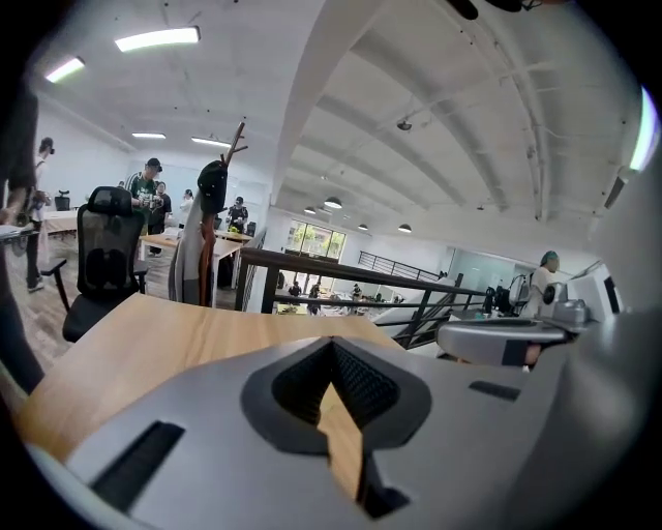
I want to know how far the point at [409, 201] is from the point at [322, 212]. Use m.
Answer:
~3.54 metres
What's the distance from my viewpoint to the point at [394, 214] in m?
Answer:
~6.06 metres
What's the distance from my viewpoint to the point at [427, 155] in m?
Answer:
~2.80 metres
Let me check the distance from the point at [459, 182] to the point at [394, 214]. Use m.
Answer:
~2.98 metres
